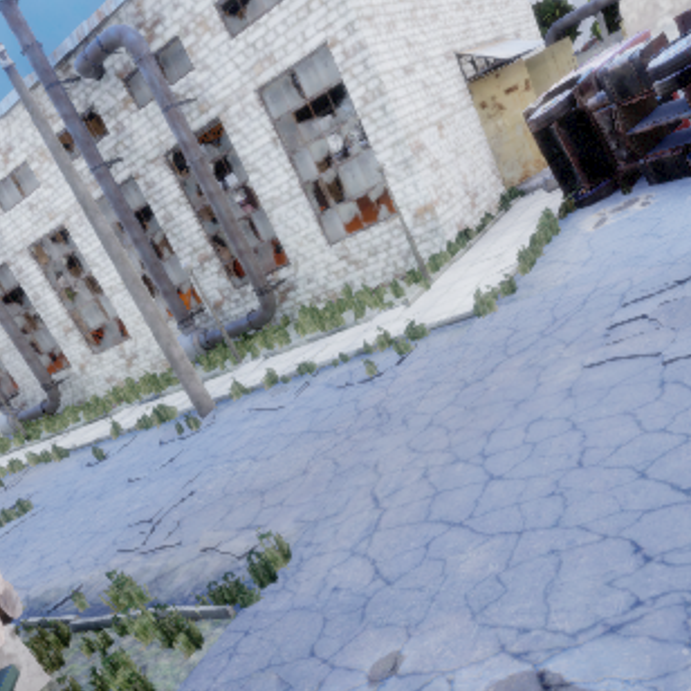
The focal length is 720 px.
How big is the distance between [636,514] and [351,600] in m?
2.70

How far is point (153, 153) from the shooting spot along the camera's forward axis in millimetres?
26540

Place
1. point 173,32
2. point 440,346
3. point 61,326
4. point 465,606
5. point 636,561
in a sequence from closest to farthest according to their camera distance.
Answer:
point 636,561 → point 465,606 → point 440,346 → point 173,32 → point 61,326

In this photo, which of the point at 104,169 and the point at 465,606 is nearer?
the point at 465,606

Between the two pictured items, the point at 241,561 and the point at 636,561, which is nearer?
the point at 636,561

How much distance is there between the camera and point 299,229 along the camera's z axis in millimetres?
25126

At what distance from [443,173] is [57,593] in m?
17.7

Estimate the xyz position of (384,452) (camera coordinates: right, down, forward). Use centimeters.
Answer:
(55, 154, 997)

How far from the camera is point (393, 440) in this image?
33.6 ft

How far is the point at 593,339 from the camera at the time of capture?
1038 cm

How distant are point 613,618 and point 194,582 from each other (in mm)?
5551

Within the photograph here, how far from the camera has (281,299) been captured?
26.5 m

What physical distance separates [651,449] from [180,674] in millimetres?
5119

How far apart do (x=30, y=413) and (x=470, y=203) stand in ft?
73.9

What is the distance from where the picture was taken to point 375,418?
455 inches

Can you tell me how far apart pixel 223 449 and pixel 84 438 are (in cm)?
1180

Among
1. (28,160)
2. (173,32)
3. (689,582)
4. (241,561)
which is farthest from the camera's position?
(28,160)

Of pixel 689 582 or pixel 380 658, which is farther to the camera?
pixel 380 658

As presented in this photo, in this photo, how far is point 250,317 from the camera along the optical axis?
85.1 feet

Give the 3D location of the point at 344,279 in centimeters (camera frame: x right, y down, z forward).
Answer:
(-6, -202, 2508)

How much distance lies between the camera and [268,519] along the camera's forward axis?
9583 mm

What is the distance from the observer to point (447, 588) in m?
6.10

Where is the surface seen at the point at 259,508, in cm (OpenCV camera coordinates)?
(-126, 240, 1015)
